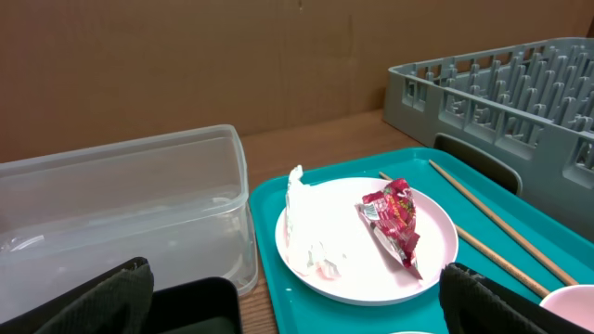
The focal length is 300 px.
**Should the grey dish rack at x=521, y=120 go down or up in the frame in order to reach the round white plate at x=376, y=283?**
down

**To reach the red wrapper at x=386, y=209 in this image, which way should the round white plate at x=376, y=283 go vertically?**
up

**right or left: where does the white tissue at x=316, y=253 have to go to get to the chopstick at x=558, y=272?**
right

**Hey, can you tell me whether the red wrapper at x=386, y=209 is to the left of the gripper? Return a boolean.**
false

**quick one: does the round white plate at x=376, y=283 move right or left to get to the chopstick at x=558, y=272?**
right

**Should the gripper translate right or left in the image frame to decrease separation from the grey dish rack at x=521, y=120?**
right

